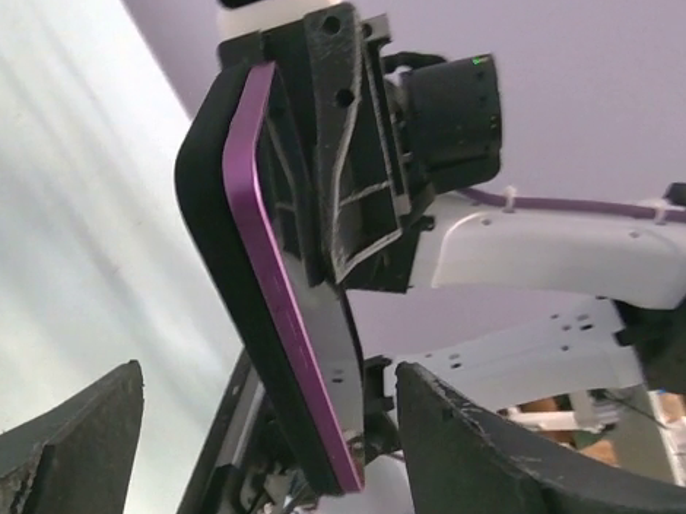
How far are the fingers' ends from the phone near (234, 168)? Use centimetres.
5.3 cm
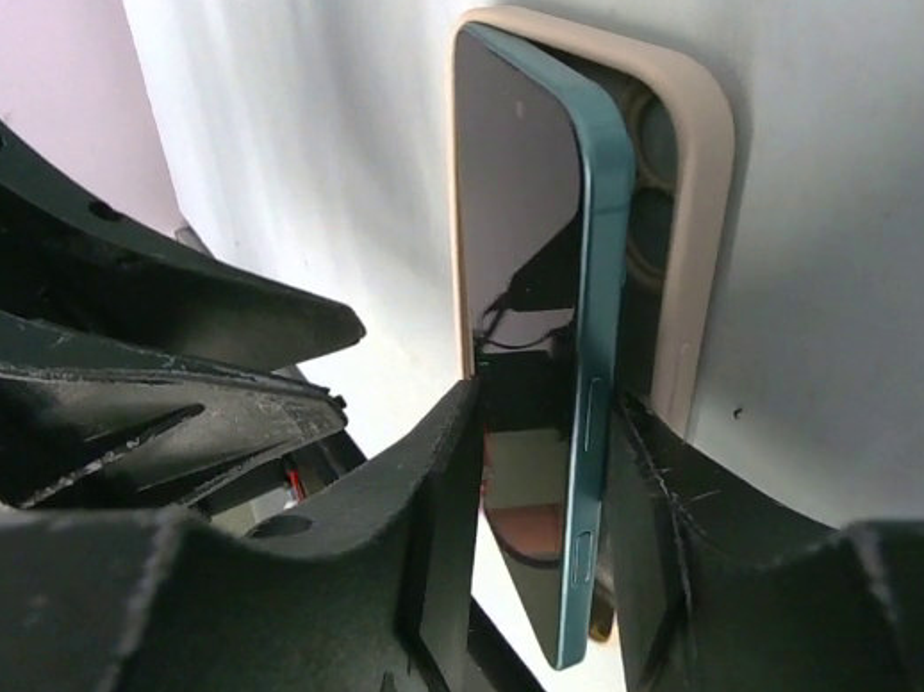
How far are the fingers' ends from the phone near (543, 147)? Use centimetres.
5.3 cm
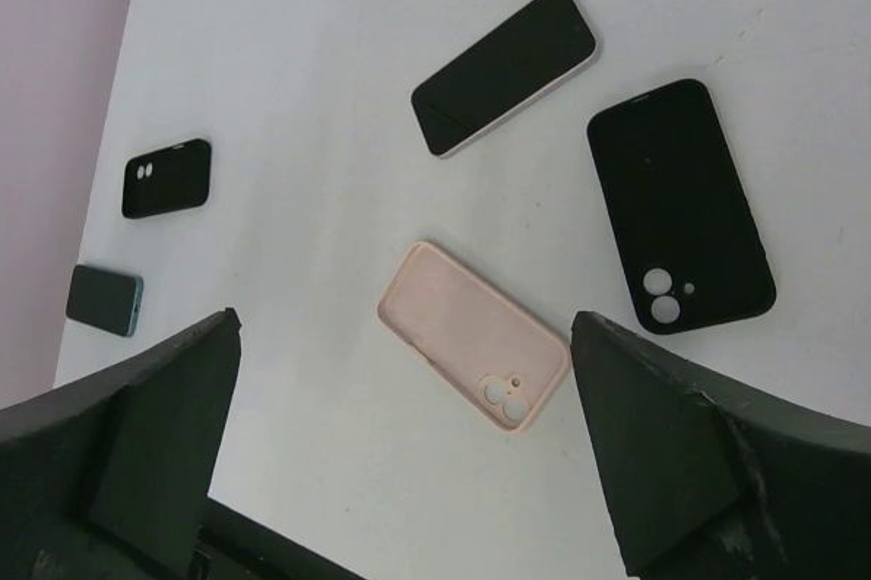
How far are the fingers' ends from the cream phone case near (485, 345)? Use centimetres.
26.8 cm
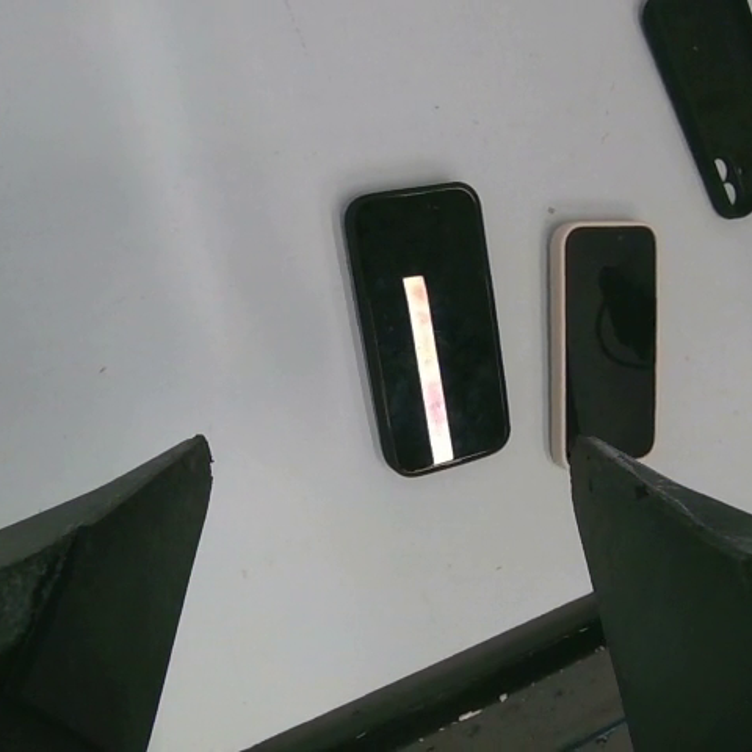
How far are the fingers' ends from the phone case near (705, 43)? Use centimetres.
37.9 cm
